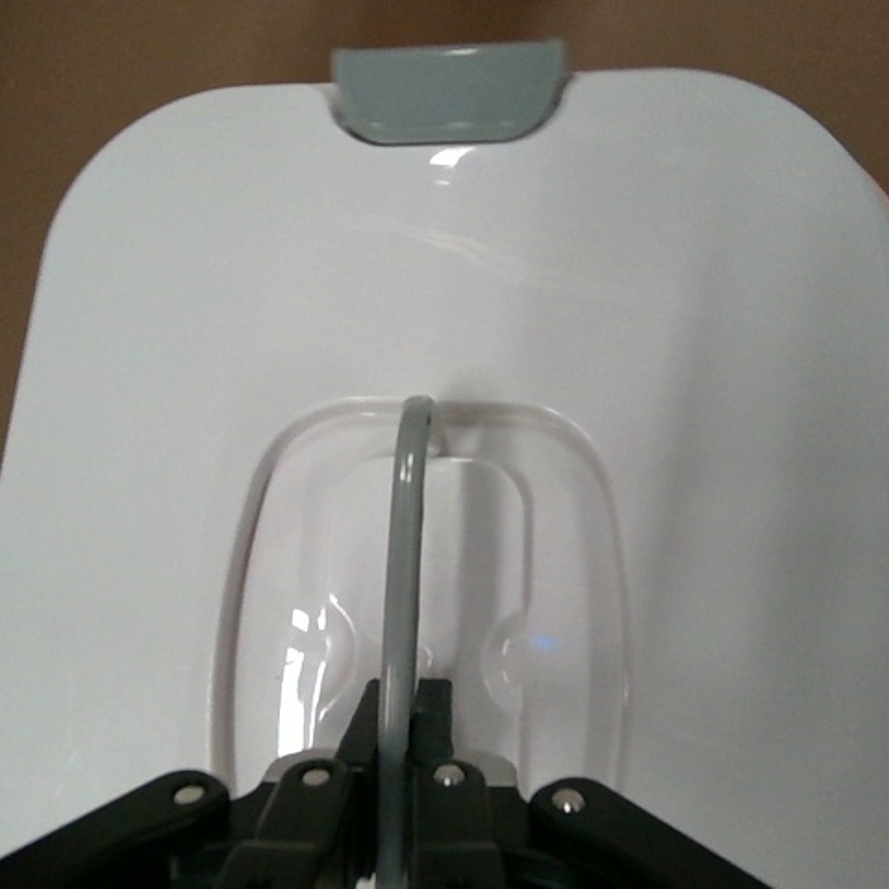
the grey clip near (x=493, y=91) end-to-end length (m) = 0.071
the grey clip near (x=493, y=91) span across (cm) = 3.1
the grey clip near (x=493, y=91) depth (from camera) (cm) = 22.7
